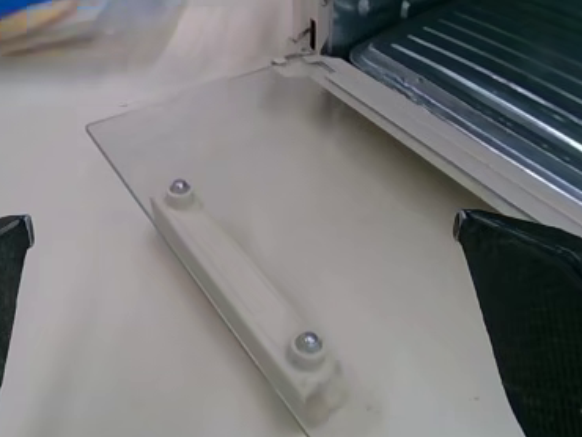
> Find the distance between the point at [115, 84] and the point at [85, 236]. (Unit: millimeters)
~149 millimeters
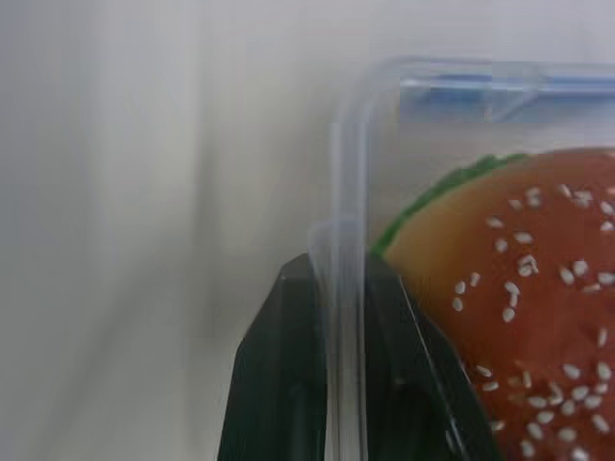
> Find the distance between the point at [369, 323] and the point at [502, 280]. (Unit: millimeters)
~29 millimeters
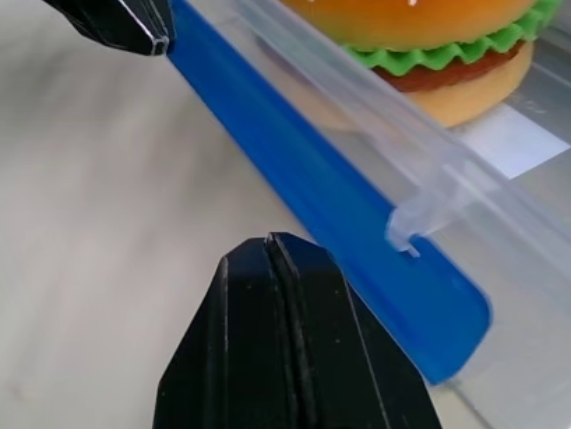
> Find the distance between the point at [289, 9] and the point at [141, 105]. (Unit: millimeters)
~121 millimeters
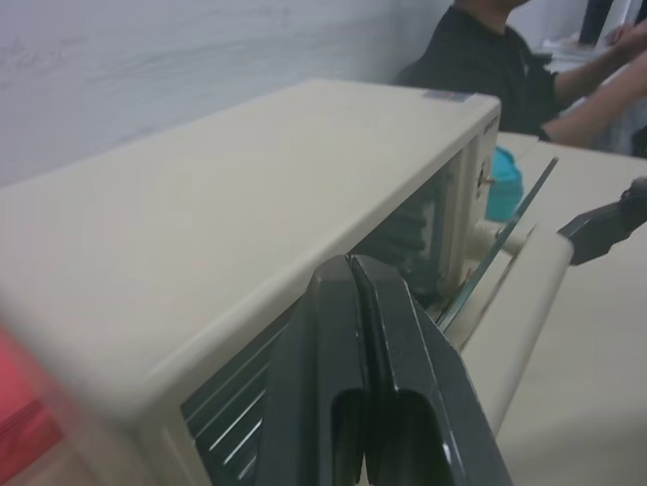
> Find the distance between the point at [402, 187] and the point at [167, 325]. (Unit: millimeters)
~120 millimeters
